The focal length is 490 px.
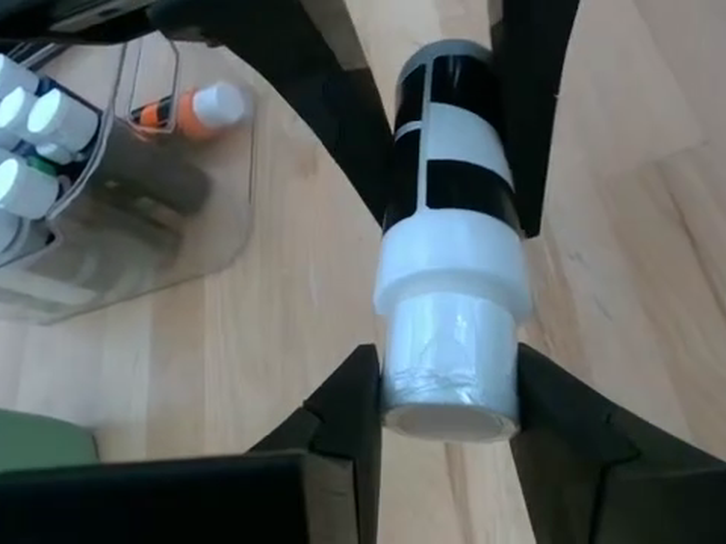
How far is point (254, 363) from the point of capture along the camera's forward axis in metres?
0.279

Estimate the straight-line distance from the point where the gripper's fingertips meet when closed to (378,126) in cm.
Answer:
5.6

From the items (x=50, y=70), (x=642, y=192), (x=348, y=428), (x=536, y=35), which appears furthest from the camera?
(x=50, y=70)

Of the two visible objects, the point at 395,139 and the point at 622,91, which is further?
the point at 622,91

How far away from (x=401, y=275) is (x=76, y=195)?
23.7cm

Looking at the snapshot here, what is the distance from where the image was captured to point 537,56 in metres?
0.098

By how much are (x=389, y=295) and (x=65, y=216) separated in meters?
0.241

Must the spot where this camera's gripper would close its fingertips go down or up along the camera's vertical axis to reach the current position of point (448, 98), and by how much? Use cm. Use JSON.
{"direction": "up", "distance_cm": 6.0}

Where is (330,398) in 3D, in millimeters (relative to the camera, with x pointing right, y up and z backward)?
(-5, -20, -78)

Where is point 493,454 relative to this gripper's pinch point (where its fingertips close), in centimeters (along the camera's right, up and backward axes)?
(3.7, -5.6, -9.2)

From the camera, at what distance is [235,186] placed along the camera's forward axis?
13.14 inches

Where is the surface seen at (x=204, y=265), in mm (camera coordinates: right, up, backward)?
(-101, 4, -325)

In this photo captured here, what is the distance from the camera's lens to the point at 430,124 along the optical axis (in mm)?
107

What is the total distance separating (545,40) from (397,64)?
0.215m

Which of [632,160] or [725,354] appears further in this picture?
[632,160]

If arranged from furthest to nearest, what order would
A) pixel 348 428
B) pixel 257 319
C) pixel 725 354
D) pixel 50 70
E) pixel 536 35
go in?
pixel 50 70
pixel 257 319
pixel 725 354
pixel 536 35
pixel 348 428

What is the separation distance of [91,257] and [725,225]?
32.9 cm

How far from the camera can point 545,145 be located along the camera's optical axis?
0.364ft

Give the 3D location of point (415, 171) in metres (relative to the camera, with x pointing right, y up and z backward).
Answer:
(0.011, 0.021, -0.104)

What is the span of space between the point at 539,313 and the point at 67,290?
0.302m

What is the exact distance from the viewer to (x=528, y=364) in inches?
3.56

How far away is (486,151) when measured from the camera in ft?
0.345

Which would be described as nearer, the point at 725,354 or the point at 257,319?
the point at 725,354

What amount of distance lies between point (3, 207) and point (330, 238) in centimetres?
16.9

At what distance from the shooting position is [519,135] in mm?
109

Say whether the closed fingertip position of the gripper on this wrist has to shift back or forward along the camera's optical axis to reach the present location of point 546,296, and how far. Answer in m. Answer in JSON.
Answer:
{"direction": "forward", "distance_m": 0.100}

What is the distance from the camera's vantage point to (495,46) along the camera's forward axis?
0.340 feet
